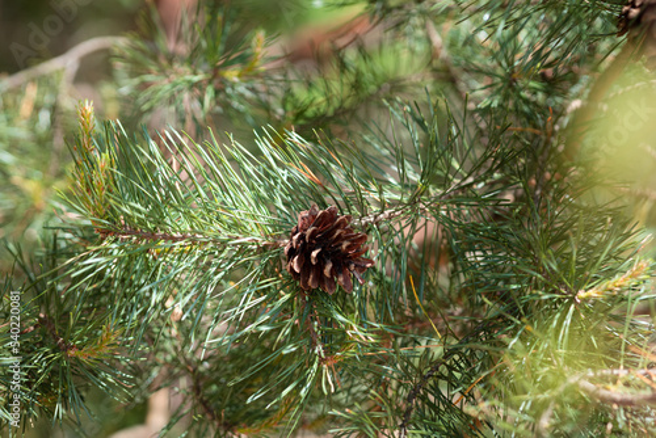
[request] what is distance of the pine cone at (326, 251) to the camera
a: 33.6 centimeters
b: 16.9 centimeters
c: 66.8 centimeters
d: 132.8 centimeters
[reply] a
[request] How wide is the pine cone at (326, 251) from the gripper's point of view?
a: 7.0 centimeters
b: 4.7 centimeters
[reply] b
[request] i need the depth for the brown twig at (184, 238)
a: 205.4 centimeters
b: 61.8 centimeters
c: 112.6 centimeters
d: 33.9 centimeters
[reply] d
